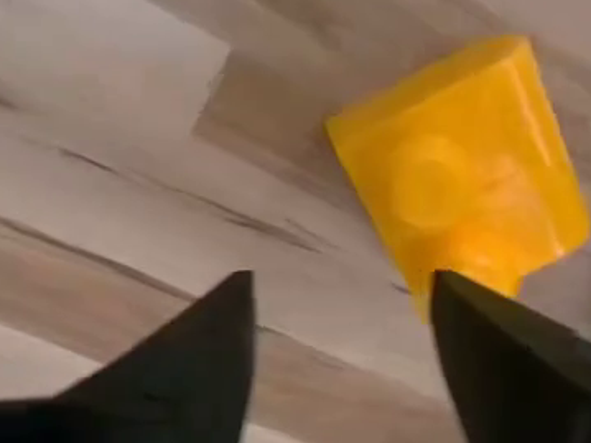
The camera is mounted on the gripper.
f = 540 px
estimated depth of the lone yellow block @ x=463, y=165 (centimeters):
14.5
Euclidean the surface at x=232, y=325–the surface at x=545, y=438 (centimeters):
4.5
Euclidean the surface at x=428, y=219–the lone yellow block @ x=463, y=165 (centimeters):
1.8
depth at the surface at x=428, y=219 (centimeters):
14.9
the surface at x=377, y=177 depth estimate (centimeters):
14.9
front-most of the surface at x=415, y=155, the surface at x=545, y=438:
surface at x=545, y=438
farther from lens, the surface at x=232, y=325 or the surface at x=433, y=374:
surface at x=433, y=374
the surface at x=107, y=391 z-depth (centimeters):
6.1
